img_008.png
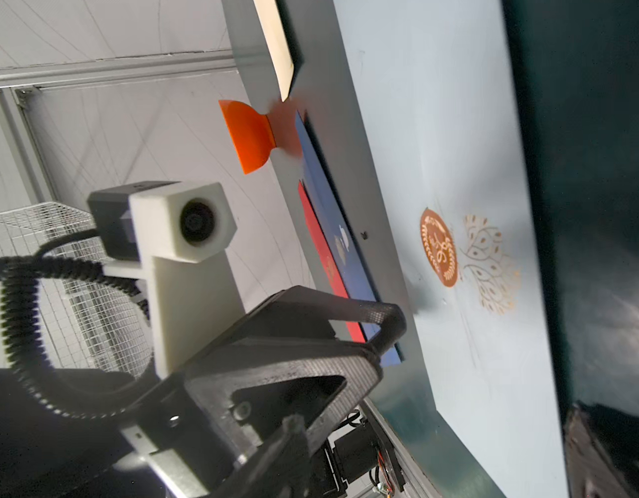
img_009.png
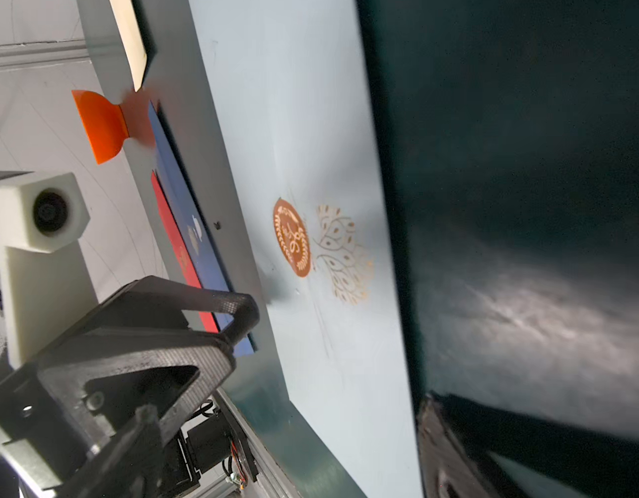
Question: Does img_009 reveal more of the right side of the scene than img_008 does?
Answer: yes

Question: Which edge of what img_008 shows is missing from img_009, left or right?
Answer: left

